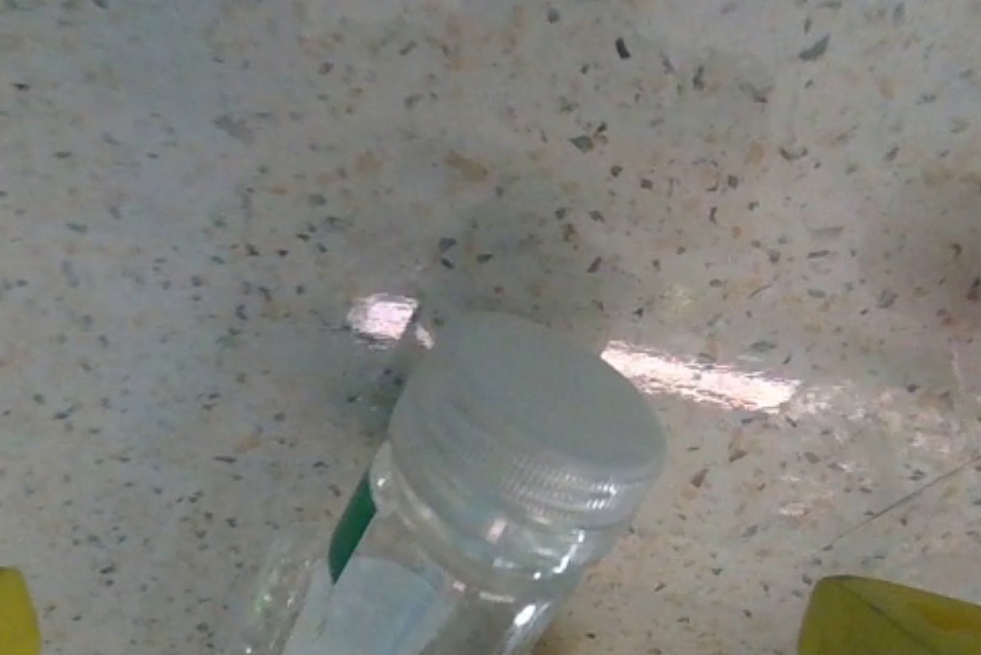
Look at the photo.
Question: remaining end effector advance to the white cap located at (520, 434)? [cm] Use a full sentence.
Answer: The approach depth from the fingertips to the white cap located at (520, 434) is about 3 centimeters.

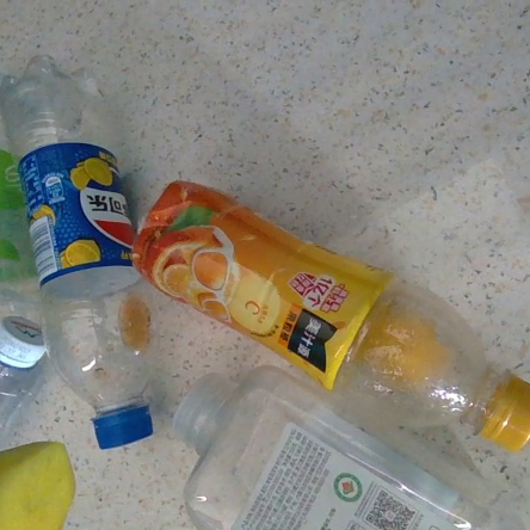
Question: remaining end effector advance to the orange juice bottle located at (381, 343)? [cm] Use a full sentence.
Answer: The approach depth from the fingertips to the orange juice bottle located at (381, 343) is about 10 centimeters.

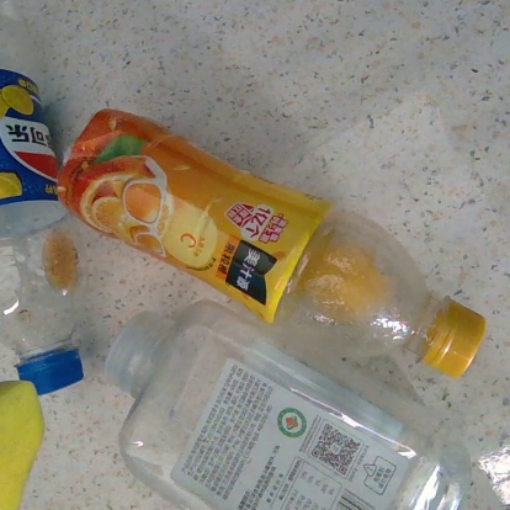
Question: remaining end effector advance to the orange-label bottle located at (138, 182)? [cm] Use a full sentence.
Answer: The approach depth from the fingertips to the orange-label bottle located at (138, 182) is about 14 centimeters.

